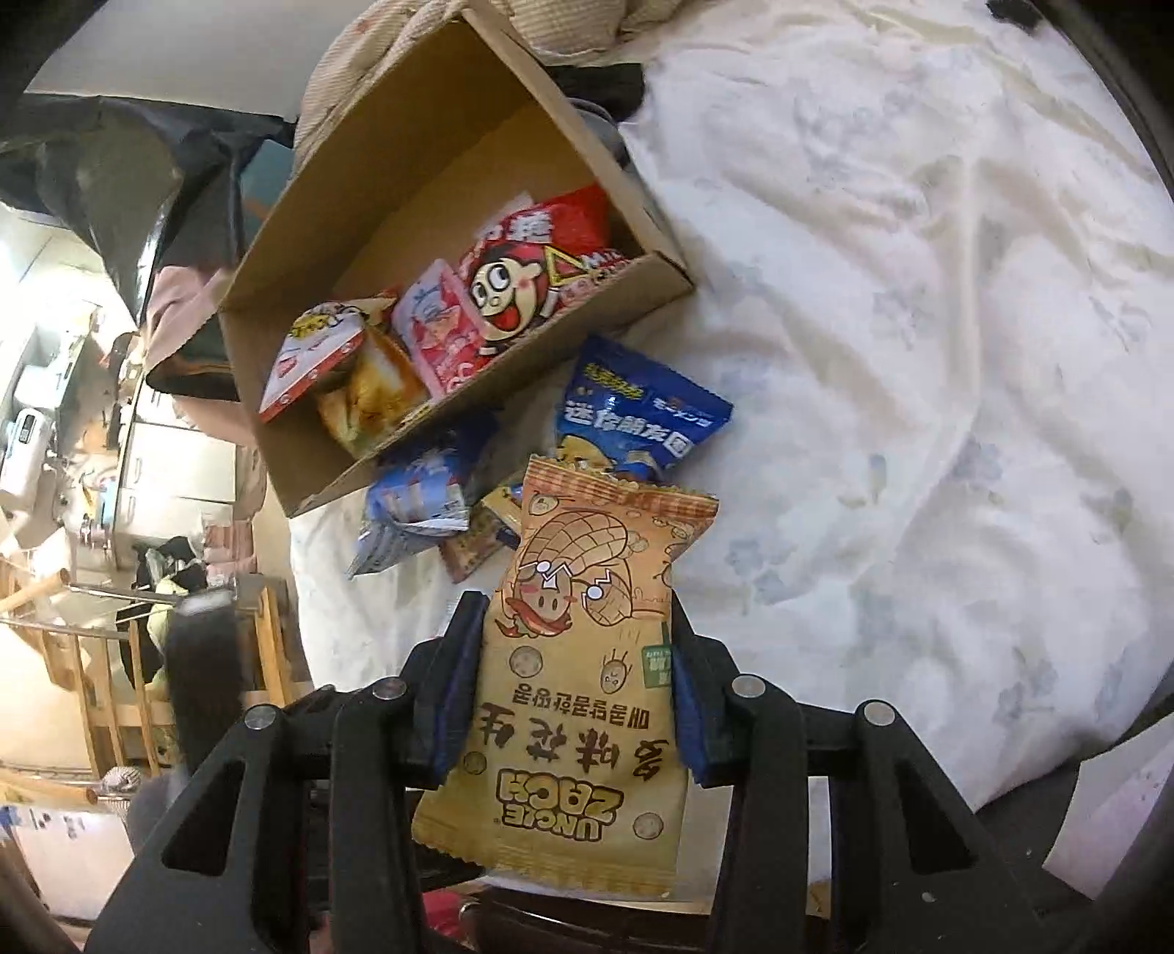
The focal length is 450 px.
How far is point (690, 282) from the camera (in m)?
0.198
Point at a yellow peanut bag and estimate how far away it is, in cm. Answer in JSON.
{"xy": [580, 734], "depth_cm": 8.8}
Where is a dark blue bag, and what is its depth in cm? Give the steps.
Position in the image: (639, 419)
Opposite edges: (564, 391), (698, 445)
Size in the image = √((698 − 564)² + (445 − 391)²) = 144 px
True size ≈ 6.3 cm
Distance from the camera = focal length × true size / size in the image = 450 × 6.3 / 144 = 19.7 cm
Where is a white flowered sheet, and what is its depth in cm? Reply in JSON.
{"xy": [918, 368], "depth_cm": 13.6}
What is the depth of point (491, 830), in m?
0.076
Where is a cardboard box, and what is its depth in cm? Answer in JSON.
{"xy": [469, 167], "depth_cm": 24.6}
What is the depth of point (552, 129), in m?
0.217
